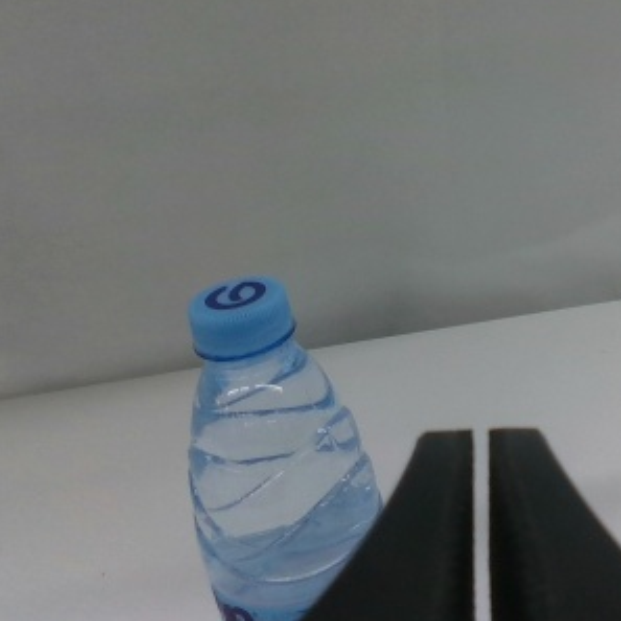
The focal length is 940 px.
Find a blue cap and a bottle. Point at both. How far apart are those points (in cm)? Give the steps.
Blue cap: pixel (239, 312), depth ≈ 27.5 cm
Bottle: pixel (287, 500), depth ≈ 28.9 cm
Gap across the image ≈ 6.0 cm
Depth gap = 28.9 - 27.5 = 1.4 cm
Distance = √(gap across the image² + depth gap²) = √(6.0² + 1.4²) = 6.2 cm
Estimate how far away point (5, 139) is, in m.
0.546
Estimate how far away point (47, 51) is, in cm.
53.0
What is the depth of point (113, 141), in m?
0.556
